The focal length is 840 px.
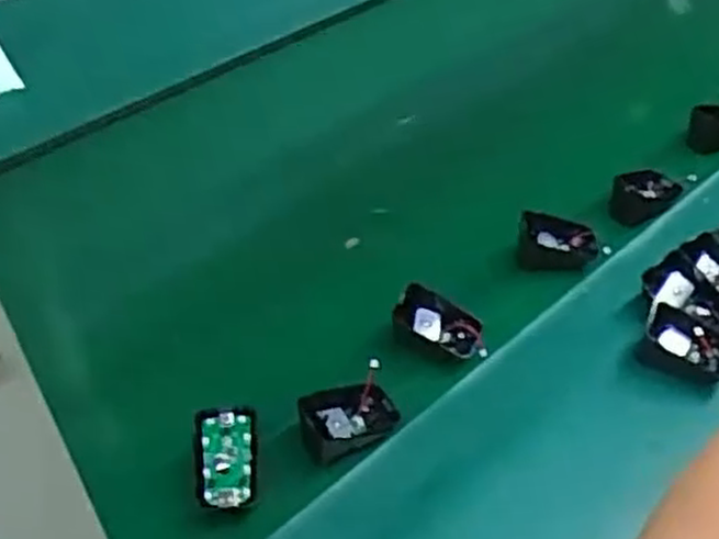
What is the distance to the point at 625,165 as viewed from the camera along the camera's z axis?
97.58 inches

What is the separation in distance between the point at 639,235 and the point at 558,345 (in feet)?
0.537

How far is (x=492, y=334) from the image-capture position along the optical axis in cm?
72.6

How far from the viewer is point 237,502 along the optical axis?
56.4 cm

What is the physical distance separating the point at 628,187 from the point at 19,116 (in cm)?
66.6

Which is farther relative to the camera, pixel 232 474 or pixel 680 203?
pixel 680 203

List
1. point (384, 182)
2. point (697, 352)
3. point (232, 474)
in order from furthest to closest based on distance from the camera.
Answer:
point (384, 182) > point (697, 352) > point (232, 474)

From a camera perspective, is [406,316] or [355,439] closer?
[355,439]

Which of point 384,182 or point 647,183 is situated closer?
point 647,183

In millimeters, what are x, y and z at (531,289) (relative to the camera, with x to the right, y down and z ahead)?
(148, 17, 720)

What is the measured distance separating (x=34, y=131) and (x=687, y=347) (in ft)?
2.407

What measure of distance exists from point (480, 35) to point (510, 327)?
33.40 inches

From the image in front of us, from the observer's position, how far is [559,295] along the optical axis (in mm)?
724

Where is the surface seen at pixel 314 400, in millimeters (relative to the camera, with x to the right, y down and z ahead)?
(-32, 93, 602)

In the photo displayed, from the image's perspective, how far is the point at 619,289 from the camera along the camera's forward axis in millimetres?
701

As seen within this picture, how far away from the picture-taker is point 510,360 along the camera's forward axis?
63.5cm

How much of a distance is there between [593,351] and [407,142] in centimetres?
112.6

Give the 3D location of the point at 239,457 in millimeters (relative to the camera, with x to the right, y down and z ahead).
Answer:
(-82, 128, 579)

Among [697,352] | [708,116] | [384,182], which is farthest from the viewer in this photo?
[384,182]

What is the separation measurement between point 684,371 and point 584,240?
0.155 metres

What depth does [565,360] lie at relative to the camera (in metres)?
0.634

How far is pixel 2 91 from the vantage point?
37.49 inches

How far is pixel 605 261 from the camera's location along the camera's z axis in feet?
2.375
